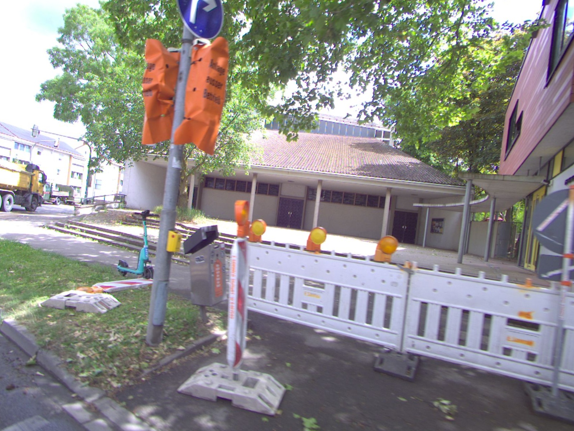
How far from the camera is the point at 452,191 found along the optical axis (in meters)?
23.4

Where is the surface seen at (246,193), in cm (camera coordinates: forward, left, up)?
(3085, 349, 188)

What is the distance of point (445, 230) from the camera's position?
2539cm

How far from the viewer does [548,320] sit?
3519 millimetres

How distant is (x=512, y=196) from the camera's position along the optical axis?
544 inches

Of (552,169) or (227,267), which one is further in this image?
(552,169)

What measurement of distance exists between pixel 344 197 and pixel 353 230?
8.95ft

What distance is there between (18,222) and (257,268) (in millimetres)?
14843

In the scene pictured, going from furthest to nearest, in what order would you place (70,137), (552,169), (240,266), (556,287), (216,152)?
(70,137)
(552,169)
(240,266)
(556,287)
(216,152)

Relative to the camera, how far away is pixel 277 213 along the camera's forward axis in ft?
97.4

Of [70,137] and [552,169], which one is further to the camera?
[70,137]

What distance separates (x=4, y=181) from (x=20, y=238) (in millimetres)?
13679

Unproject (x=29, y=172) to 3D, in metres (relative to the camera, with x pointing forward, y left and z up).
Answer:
(22.86, 17.13, 2.73)

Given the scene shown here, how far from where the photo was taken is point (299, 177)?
82.1ft

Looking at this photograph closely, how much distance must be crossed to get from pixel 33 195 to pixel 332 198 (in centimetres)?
2253

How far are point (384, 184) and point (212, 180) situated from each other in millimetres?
15145

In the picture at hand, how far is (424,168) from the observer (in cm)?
2916

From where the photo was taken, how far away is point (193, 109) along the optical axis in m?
3.21

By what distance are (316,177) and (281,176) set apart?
104 inches

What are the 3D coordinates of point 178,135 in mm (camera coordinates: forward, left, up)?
(3294, 1014, 721)

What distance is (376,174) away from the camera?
2524 centimetres

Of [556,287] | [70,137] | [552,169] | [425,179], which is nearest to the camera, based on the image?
[556,287]

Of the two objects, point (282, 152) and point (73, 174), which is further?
point (73, 174)
